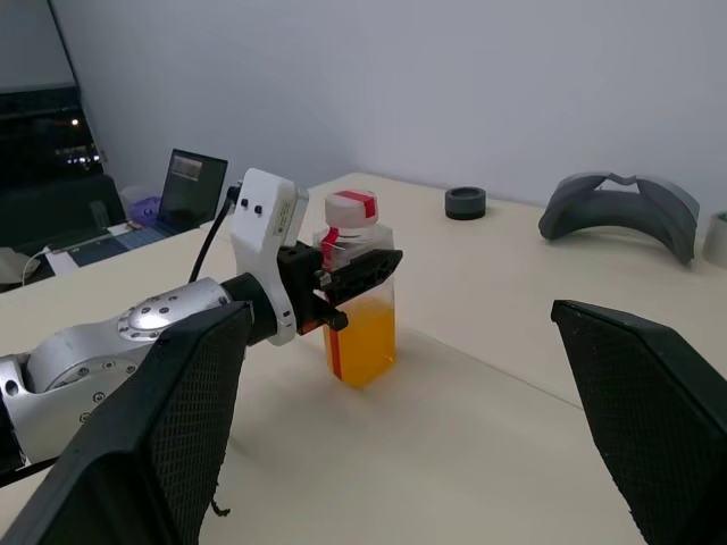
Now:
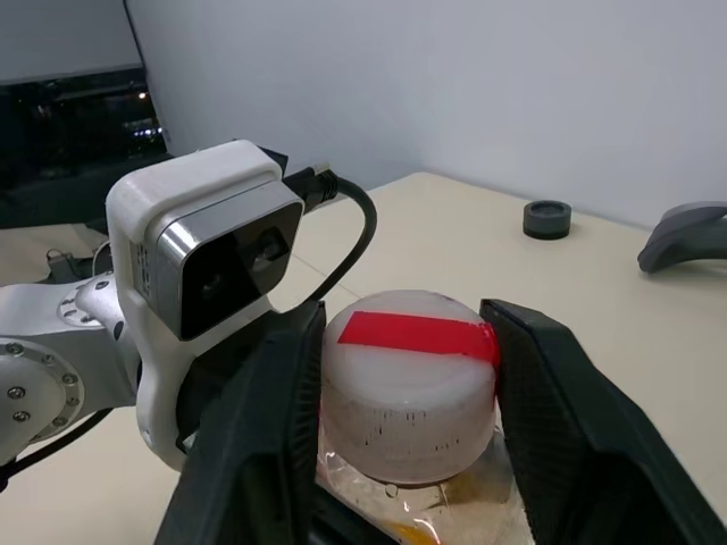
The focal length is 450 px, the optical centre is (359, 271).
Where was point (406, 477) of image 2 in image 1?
moved
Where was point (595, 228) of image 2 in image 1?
[508, 210]
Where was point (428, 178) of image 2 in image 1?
[360, 178]
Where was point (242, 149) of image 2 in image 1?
moved
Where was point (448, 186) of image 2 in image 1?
[378, 184]
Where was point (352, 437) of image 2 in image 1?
moved
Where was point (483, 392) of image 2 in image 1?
moved
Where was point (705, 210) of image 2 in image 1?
[588, 179]
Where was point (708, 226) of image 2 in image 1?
[592, 194]
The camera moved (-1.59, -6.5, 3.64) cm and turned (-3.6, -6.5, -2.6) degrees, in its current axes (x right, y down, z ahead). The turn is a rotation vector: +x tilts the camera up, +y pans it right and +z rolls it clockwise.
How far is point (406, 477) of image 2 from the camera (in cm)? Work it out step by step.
Same point in image 1: it moved, so can't triangulate
Estimated depth: about 9.1 cm
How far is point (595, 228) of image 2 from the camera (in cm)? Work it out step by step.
Same point in image 1: (508, 210)
Lens distortion: small
Corrected for the turn = (508, 210) rotated by (3.6, 6.5, 2.6) degrees = (573, 186)
Disparity in y = 186 - 228 = -42 px
Pixels from centre = 186 - 271 = -85 px
Depth = (focal length * move down - pixels from centre * move ahead) / disparity = (450 * (-6.5) - (-85) * 3.64) / (-42) = (-2925 - (-309.4)) / (-42) = -2615.6 / (-42) = 62.3 cm
